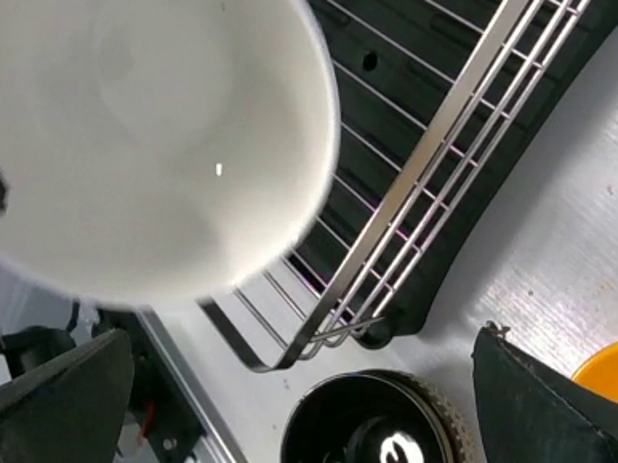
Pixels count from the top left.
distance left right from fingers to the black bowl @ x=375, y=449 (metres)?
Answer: 0.040 meters to the right
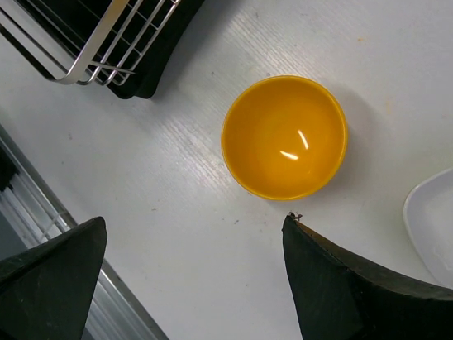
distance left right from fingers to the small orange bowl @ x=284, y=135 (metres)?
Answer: 0.084 meters to the right
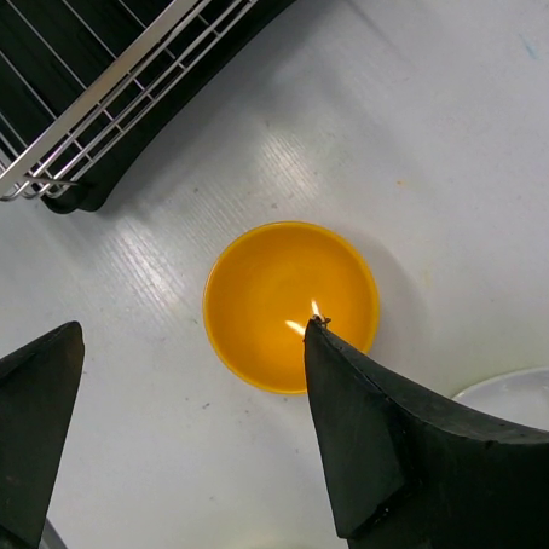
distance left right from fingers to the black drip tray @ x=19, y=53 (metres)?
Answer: 0.150 meters to the left
